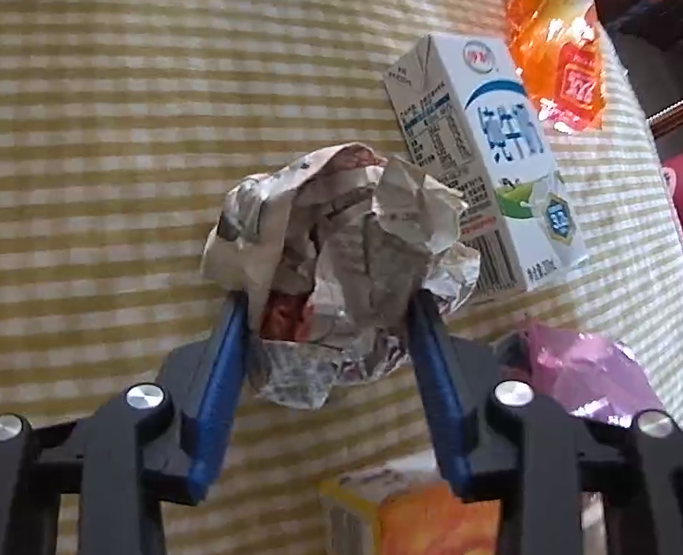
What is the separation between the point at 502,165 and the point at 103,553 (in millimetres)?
175

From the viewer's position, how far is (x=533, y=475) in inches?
2.51

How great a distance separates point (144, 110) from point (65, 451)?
0.397 feet

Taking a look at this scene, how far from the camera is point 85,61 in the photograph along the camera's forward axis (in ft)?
0.462

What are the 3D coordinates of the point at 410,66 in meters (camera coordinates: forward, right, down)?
(0.186, 0.029, -0.086)

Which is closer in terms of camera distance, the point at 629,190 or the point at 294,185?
the point at 294,185

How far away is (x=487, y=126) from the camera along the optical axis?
0.177 m

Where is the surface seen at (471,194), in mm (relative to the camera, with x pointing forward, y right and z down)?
(179, 50, -31)

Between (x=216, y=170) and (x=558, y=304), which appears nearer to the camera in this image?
(x=216, y=170)

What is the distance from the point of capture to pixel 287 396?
119mm

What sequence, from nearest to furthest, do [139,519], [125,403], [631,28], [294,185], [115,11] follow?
1. [139,519]
2. [125,403]
3. [294,185]
4. [115,11]
5. [631,28]

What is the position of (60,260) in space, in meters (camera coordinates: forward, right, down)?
(0.131, -0.086, -0.002)

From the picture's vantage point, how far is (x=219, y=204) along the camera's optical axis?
160mm

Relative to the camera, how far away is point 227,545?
0.466 ft

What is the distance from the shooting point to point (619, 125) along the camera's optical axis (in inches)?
12.36

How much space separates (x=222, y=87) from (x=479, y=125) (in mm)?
99

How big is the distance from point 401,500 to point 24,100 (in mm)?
172

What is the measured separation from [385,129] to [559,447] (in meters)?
0.161

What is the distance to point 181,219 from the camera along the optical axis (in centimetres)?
15.2

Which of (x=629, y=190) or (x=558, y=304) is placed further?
(x=629, y=190)

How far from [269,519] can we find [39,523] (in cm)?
10.1

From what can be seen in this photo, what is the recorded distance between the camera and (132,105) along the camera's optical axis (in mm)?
148

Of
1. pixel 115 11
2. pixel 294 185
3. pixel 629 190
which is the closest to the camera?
pixel 294 185
